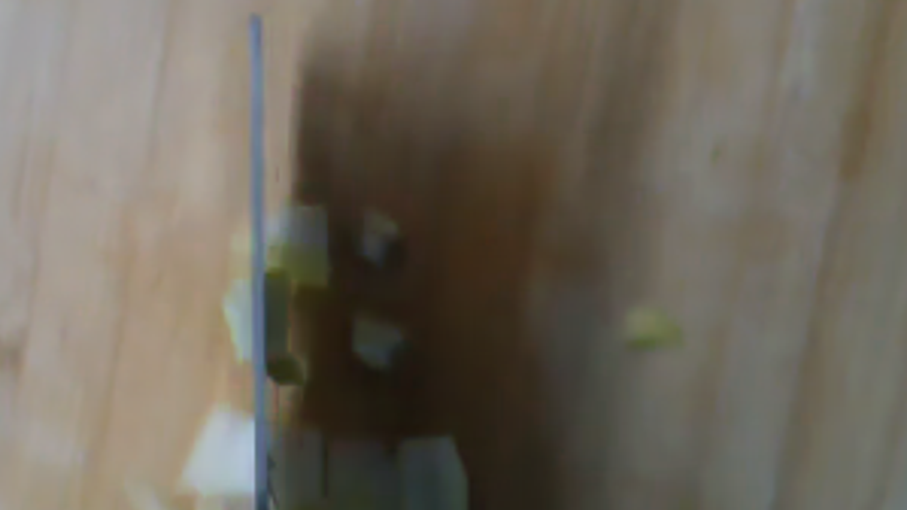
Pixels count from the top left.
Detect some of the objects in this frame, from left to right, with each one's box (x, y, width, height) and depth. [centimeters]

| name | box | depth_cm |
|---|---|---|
| chopped pale green vegetable | [182, 407, 76, 91] | 28.6 |
| chopped pale green vegetable | [221, 273, 70, 88] | 28.0 |
| chopped pale green vegetable | [231, 203, 100, 85] | 27.9 |
| chopped pale green vegetable | [267, 352, 42, 34] | 28.3 |
| chopped pale green vegetable | [273, 425, 55, 79] | 28.3 |
| chopped pale green vegetable | [352, 313, 54, 60] | 28.3 |
| chopped pale green vegetable | [358, 209, 42, 58] | 28.0 |
| chopped pale green vegetable | [625, 307, 58, 42] | 28.1 |

